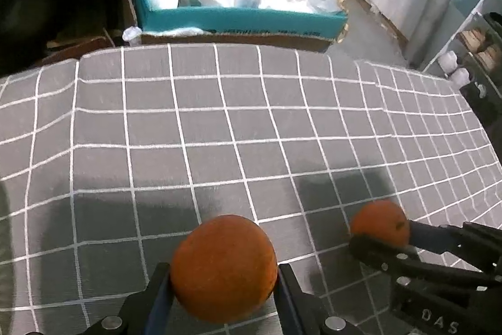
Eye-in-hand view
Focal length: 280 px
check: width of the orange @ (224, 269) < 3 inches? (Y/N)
Y
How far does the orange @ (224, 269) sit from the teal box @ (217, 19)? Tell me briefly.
Just about 14.2 inches.
